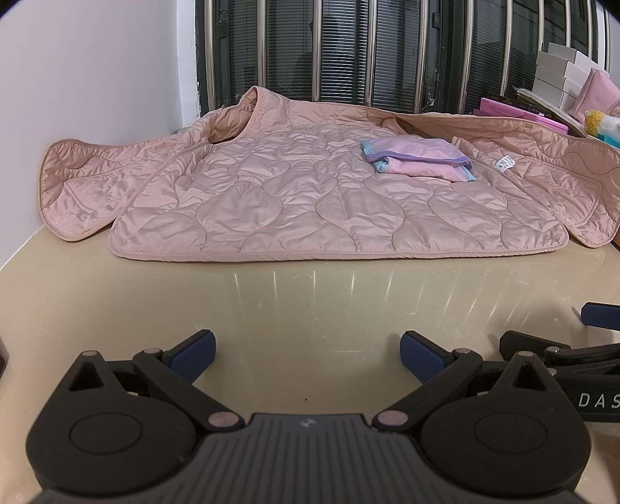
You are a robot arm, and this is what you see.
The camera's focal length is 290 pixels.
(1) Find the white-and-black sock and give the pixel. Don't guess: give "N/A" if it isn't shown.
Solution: N/A
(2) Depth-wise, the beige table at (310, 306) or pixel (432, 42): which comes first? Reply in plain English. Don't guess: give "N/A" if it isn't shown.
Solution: Between pixel (432, 42) and the beige table at (310, 306), the nearer to the camera turns out to be the beige table at (310, 306).
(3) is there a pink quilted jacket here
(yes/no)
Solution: Yes.
